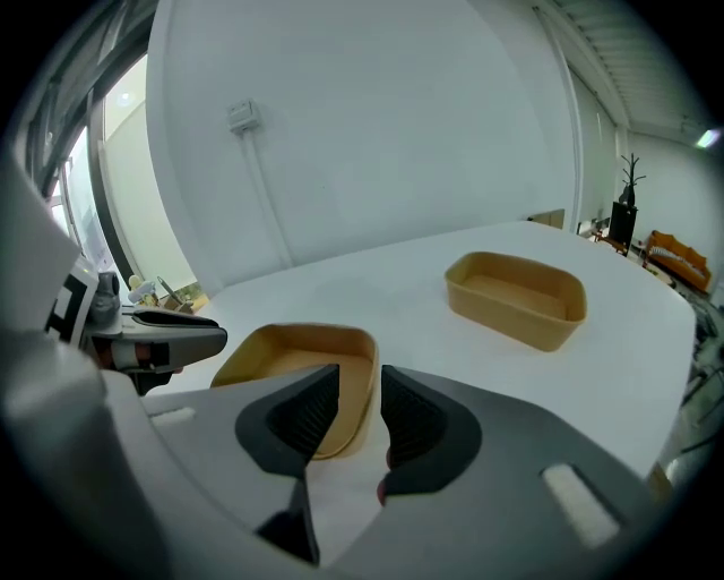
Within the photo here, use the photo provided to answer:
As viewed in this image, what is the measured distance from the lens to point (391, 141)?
1.427ft

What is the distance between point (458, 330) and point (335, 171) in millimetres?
515

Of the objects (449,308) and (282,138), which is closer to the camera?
(449,308)

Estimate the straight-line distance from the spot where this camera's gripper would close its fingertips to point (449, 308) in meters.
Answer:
0.175

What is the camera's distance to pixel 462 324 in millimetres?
197

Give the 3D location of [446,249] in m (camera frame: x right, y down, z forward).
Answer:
(0.201, -0.081, 0.387)

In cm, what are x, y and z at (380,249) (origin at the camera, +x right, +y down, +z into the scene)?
(4.8, -9.5, 47.7)

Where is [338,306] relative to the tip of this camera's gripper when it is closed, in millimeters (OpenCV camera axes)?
(-37, -13, 185)

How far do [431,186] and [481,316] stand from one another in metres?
0.509

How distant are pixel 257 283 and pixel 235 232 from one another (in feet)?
0.630

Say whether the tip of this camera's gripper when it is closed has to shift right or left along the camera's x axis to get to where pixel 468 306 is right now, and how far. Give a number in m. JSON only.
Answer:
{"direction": "right", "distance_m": 0.139}

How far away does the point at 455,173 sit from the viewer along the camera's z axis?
1.666ft

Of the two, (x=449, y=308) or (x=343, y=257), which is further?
(x=343, y=257)

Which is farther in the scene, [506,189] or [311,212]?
[506,189]

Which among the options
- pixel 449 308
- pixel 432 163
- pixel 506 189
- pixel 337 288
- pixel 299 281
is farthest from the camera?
pixel 506 189

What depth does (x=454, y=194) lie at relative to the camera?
541mm

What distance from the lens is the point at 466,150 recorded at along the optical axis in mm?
471

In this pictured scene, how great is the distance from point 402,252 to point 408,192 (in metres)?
0.242

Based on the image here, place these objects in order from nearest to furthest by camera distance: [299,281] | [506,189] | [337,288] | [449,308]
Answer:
[449,308], [337,288], [299,281], [506,189]

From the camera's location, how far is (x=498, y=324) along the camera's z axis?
16.9 cm

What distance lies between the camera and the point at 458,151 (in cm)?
47.1

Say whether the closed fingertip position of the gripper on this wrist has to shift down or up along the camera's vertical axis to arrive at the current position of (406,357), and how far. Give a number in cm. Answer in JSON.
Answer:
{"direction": "down", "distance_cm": 3.1}

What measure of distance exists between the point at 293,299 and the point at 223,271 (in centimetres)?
41.3

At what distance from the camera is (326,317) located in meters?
0.275

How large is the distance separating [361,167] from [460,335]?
0.516m

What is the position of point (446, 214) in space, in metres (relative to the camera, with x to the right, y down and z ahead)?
(0.306, -0.254, 0.571)

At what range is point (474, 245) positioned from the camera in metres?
0.377
